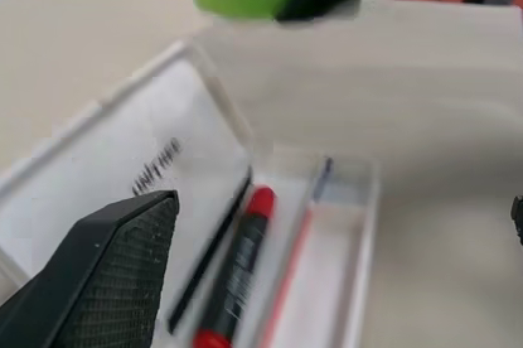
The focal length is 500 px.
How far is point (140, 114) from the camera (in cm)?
25.0
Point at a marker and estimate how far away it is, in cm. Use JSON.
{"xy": [217, 329], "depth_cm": 21.6}
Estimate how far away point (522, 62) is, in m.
0.511
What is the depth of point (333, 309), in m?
0.240
